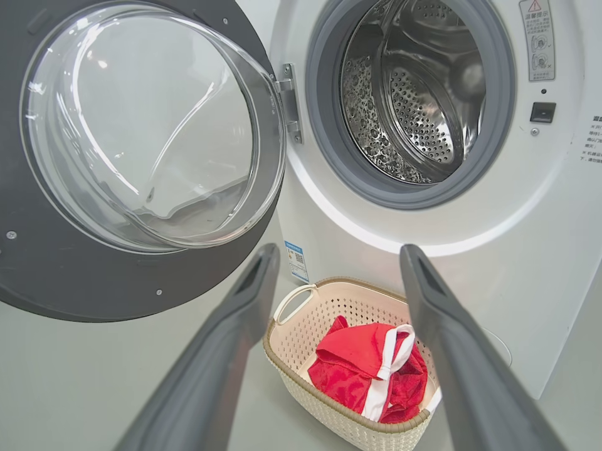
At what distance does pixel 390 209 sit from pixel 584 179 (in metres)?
0.259

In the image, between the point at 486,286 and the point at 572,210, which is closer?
the point at 572,210

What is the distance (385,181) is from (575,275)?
0.296 meters

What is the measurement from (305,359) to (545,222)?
0.447 metres

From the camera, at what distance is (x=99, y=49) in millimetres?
320

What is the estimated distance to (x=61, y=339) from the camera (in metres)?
0.799

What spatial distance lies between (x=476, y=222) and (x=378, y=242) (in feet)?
0.544

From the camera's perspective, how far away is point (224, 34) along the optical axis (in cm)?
42.1

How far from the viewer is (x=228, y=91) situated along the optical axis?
419mm

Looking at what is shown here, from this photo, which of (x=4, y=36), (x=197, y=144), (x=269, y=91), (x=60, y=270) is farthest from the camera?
(x=269, y=91)

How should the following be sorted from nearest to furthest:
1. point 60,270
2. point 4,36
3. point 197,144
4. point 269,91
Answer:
point 4,36 < point 60,270 < point 197,144 < point 269,91

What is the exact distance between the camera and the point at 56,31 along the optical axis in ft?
0.980

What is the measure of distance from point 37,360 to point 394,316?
2.744 feet

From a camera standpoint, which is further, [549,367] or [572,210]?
[549,367]

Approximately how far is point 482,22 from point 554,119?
0.133 metres

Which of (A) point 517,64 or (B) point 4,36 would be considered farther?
(A) point 517,64

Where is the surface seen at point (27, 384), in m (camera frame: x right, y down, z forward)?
(-0.601, 0.349, 0.676)

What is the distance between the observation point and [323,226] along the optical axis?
2.028 ft

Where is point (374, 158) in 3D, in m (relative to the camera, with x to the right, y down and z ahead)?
(0.127, -0.117, 0.540)

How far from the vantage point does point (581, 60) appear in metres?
0.282

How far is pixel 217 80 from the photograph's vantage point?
0.407 metres

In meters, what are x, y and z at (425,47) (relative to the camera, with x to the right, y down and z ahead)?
(0.164, -0.234, 0.409)

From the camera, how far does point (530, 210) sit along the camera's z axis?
35.3cm
